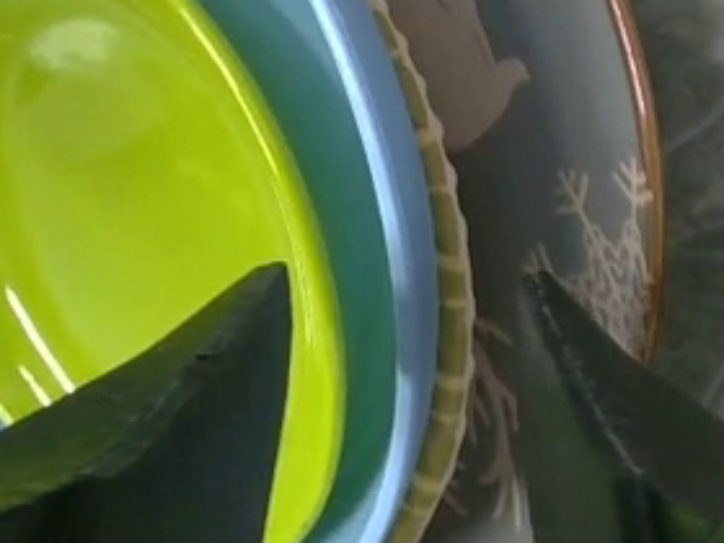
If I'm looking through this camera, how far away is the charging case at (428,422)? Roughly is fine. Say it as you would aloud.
not in the image
Please report the distance between the lens and the surface at (647,143). Roughly is fine. Say it as you would aloud.
fifteen centimetres
Find a dark deer plate and give the pixel.
(492,19)
